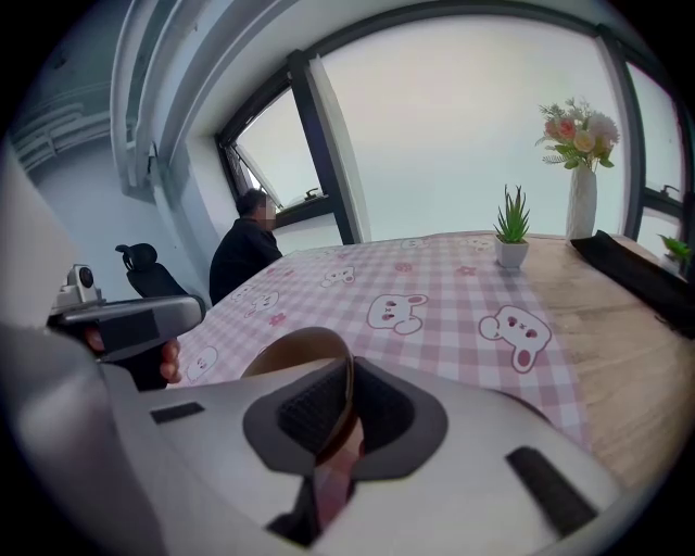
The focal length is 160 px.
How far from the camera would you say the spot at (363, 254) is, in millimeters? 453
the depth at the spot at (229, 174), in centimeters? 102.4
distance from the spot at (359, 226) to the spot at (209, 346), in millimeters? 887
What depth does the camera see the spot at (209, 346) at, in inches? 10.1
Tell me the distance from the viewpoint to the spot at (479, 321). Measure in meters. 0.166
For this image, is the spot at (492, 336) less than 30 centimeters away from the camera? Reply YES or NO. YES
